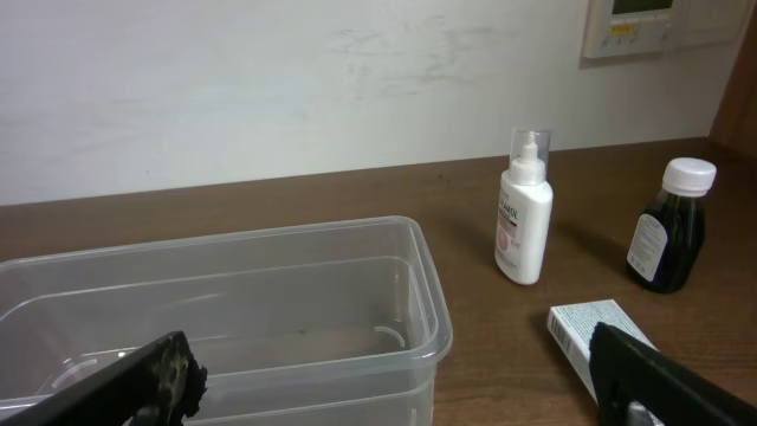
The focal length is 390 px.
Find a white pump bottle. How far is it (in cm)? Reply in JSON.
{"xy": [524, 215], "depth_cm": 32.0}
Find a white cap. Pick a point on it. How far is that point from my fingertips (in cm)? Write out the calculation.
Where the fingertips would meet: pixel (374, 352), depth: about 9.5 cm
White cap: pixel (688, 178), depth: about 28.8 cm
Forward = object depth - fingertip depth = 28.8 - 9.5 = 19.3 cm
Right of the fingertips: about 23.8 cm
Down from the fingertips: about -6.0 cm
Total distance = sqrt(forward^2 + right^2 + down^2) = sqrt(19.3^2 + 23.8^2 + (-6.0)^2) = 31.2 cm
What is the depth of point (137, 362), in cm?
7.2
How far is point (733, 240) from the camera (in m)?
0.385
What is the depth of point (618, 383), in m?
0.077
